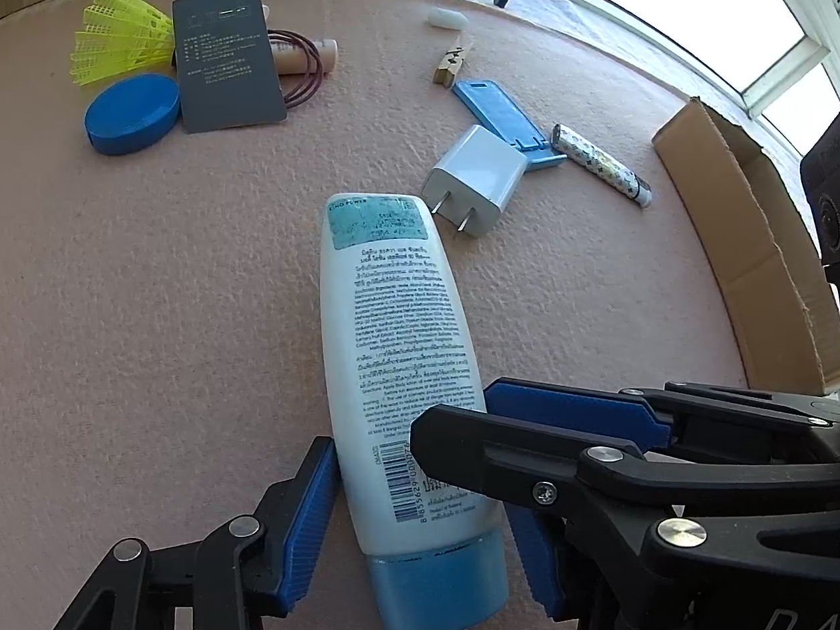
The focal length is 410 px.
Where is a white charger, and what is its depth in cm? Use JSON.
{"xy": [471, 183], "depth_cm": 16.1}
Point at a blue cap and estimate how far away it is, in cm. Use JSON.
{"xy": [445, 590], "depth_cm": 10.0}
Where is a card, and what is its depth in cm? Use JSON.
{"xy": [226, 72], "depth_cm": 15.4}
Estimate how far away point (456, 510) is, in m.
0.105
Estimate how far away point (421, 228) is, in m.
0.133
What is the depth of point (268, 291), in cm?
14.2
